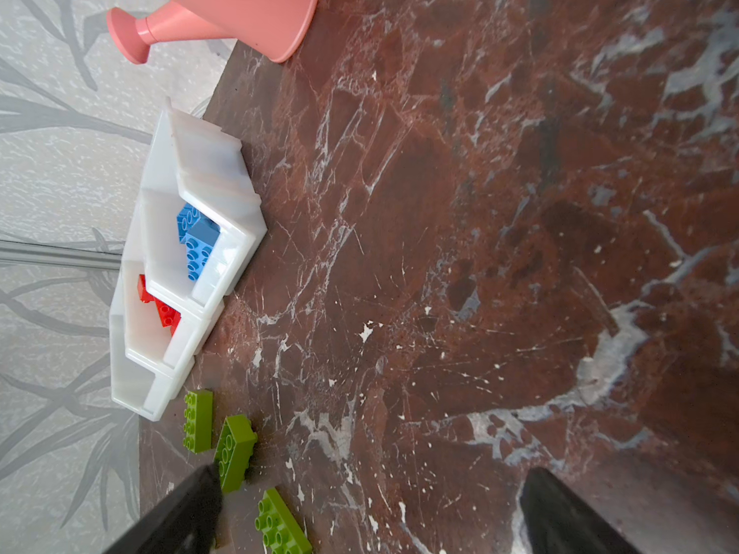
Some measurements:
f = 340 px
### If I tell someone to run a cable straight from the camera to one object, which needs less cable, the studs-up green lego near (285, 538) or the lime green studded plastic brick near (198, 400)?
the studs-up green lego

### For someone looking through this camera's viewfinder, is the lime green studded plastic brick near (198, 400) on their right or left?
left

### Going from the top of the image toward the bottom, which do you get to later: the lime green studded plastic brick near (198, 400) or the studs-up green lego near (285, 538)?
the studs-up green lego

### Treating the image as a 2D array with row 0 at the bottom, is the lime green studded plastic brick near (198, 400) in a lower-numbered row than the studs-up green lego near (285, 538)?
no

